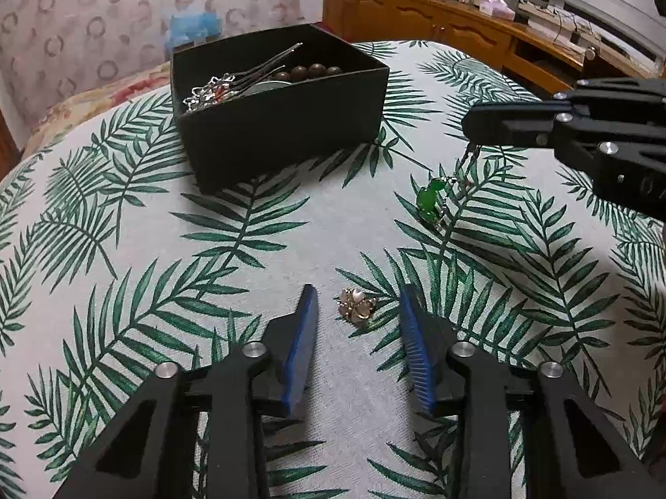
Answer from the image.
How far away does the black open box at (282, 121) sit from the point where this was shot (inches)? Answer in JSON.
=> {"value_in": 6.1}
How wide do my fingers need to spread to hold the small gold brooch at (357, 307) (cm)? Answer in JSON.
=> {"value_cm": 1.7}
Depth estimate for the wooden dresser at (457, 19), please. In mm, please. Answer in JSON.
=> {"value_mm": 1127}
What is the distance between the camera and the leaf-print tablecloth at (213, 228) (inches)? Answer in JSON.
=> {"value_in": 5.9}
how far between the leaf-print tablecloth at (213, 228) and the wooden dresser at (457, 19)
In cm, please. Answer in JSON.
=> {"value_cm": 146.2}
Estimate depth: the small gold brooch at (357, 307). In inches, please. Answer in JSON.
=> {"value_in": 5.0}
